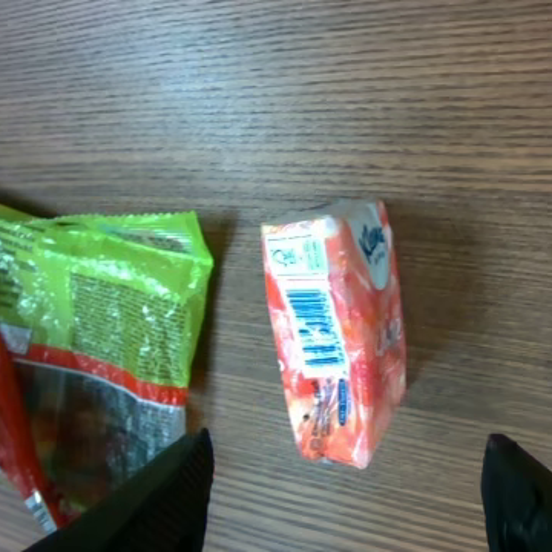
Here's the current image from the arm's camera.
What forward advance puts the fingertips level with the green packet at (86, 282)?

Around 0.122 m to go.

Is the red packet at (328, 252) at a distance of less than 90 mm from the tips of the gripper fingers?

yes

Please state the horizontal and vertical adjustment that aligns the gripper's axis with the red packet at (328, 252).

Shift 0.005 m left and 0.023 m up.

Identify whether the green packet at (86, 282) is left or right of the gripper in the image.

Left, judging by the image.

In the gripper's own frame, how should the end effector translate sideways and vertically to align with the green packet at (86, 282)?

You'd move 0.114 m left and 0.022 m down.

